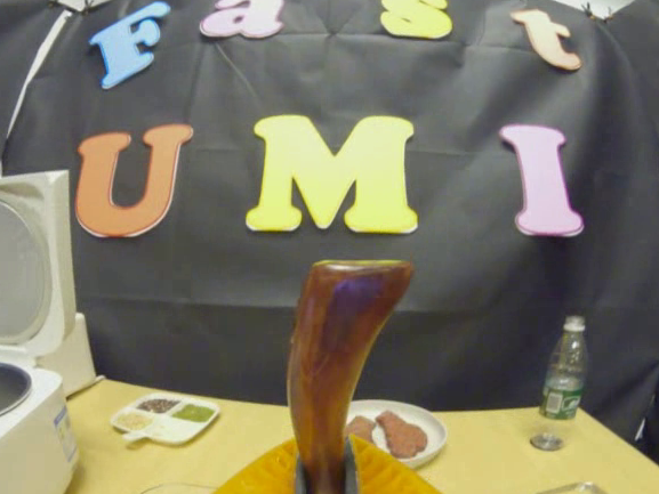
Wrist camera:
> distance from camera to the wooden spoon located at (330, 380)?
88 millimeters or so.
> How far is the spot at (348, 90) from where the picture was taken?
It's 779 millimeters away.
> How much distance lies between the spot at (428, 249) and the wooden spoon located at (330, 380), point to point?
Around 669 millimeters, point to point.
